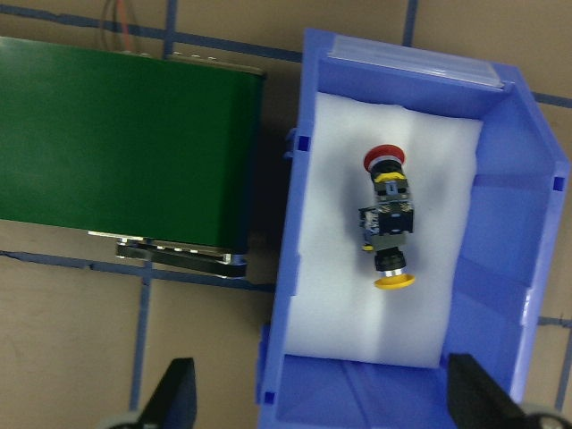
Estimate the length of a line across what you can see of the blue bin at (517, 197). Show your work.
Actual span ≈ 20.5 cm
Opposite edges: (285, 228), (549, 267)
Span in the image = √((549 - 285)² + (267 - 228)²) = 267 px
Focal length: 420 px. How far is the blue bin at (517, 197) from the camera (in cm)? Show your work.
Distance = focal length · actual span / span in the image = 420 · 20.5 / 267 = 32.2 cm
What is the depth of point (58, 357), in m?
0.44
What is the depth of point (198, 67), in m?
0.34
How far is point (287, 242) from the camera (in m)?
0.29
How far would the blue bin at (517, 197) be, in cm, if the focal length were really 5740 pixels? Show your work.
Distance = focal length · actual span / span in the image = 5740 · 20.5 / 267 = 440.7 cm
